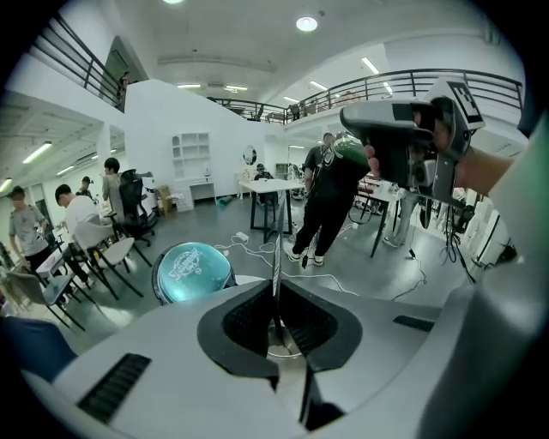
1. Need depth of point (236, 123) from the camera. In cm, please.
~359cm
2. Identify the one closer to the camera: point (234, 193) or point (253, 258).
Point (253, 258)
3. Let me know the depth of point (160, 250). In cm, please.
~171cm
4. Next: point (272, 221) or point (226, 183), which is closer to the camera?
Point (272, 221)
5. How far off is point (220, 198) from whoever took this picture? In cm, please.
~385cm
